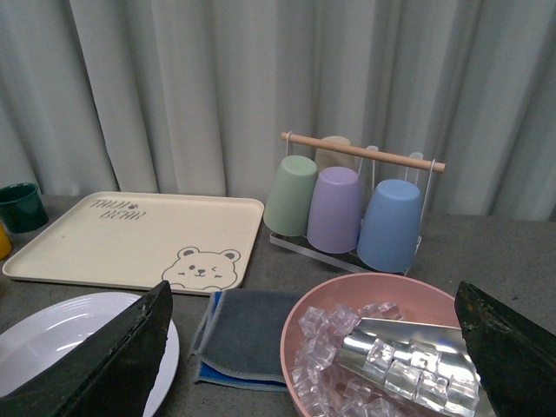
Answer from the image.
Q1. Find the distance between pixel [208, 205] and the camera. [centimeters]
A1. Roughly 71.7 cm.

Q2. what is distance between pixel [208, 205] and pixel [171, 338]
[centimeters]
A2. I'd say 36.0 cm.

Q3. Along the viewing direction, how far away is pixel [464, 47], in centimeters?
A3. Looks like 57.4 cm.

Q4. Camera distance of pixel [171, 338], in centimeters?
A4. 39.5 cm, roughly.

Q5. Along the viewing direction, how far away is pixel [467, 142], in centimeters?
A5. Estimated at 64.8 cm.

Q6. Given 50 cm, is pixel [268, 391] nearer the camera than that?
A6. yes

